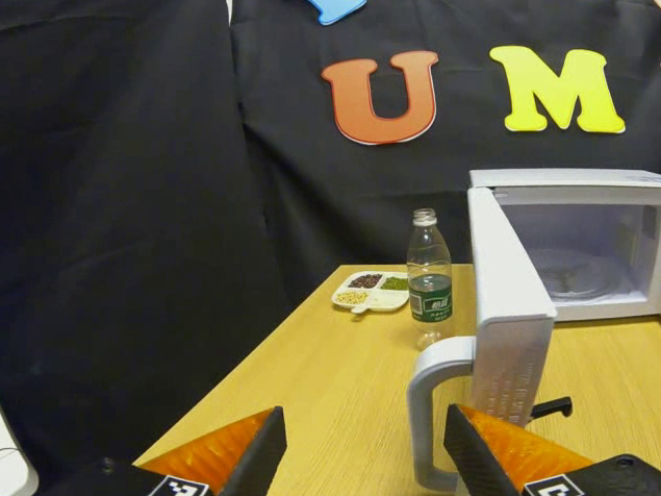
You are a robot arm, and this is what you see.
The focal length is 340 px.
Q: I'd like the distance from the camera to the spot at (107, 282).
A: 64.2 cm
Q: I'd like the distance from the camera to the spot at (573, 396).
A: 27.0 cm
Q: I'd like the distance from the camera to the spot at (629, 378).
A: 25.2 cm
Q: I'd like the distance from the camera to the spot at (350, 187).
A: 85.2 cm
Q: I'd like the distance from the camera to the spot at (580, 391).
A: 27.3 cm
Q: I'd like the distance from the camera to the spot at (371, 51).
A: 74.8 cm
